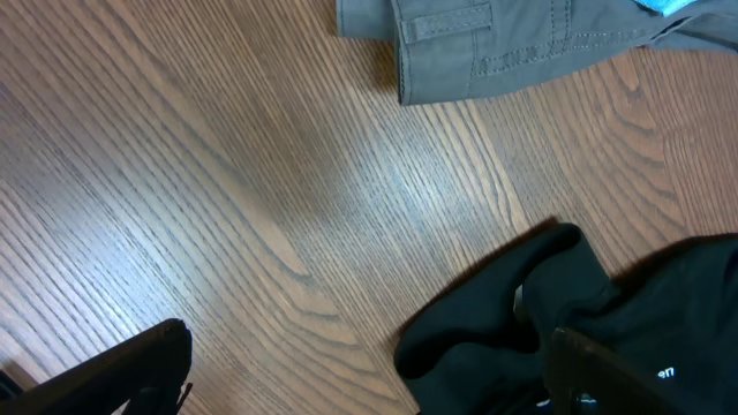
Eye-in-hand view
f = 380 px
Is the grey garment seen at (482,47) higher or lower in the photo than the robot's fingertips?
higher
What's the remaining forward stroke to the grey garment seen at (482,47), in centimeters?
~14 cm
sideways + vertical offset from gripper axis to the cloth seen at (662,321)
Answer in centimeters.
24 cm right and 15 cm down
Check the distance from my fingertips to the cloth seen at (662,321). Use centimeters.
~33 cm
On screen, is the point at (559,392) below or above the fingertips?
below
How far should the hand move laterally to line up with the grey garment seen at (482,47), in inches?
2 in right
